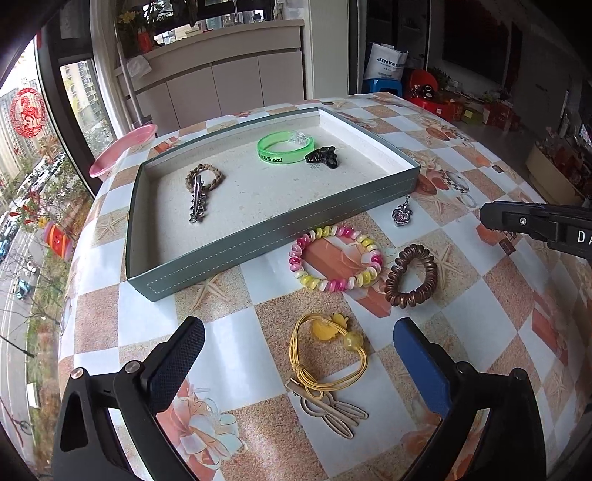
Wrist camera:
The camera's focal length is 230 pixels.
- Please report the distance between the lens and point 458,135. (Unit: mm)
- Depth: 332 millimeters.
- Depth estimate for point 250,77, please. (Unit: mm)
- That's 1099 millimeters.
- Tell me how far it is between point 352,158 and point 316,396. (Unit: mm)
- roughly 262 millimeters
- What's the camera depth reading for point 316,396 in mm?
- Looks like 119 millimeters.
